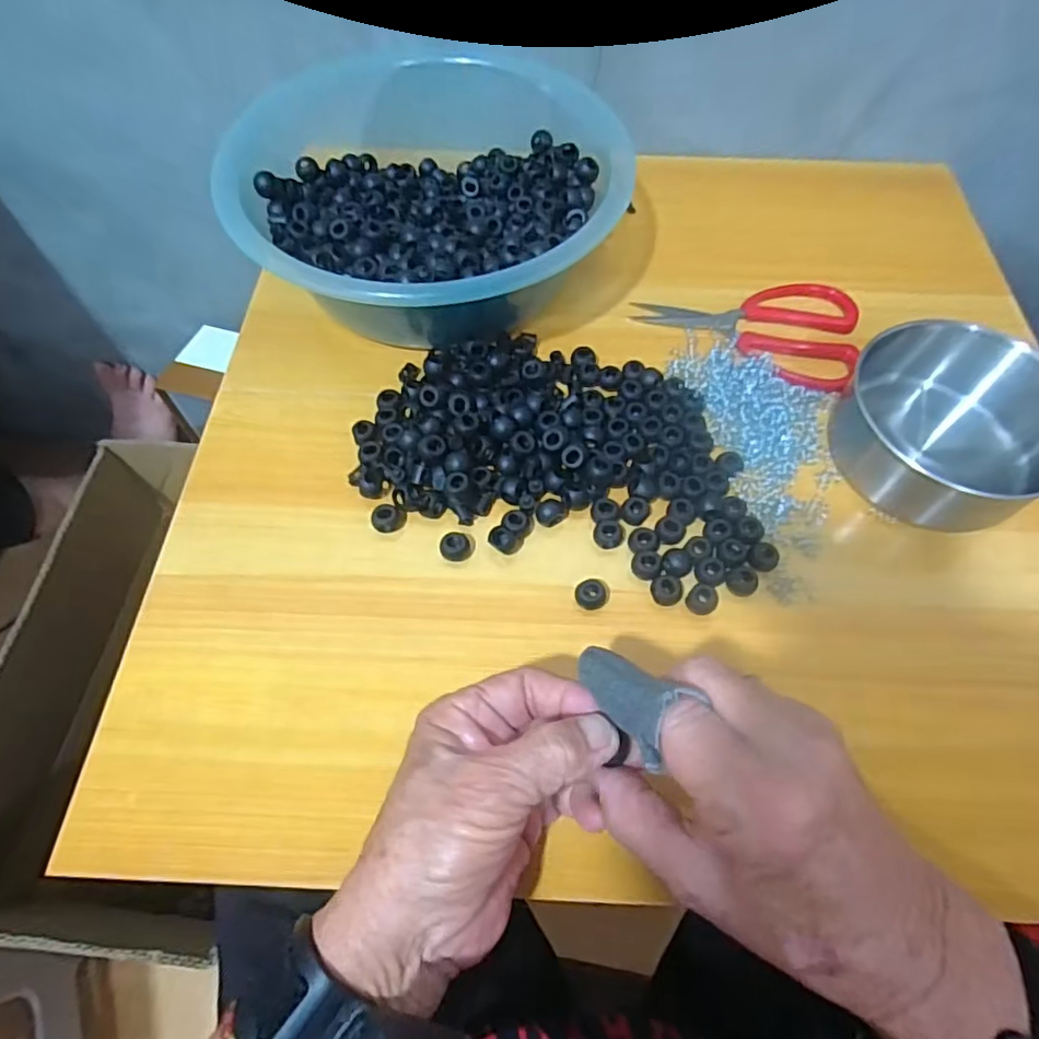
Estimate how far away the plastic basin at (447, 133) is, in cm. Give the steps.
Endpoints: (210, 194), (634, 194)
True span ≈ 32.0 cm
Span in the image = 634 - 210 = 424 px
Focal length ≈ 620 px
Distance from the camera = focal length × true span / span in the image = 620 × 32.0 / 424 = 46.8 cm
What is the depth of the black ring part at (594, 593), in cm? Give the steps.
Endpoints: (574, 594), (609, 594)
True span ≈ 2.1 cm
Span in the image = 609 - 574 = 35 px
Distance from the camera = focal length × true span / span in the image = 620 × 2.1 / 35 = 37.2 cm
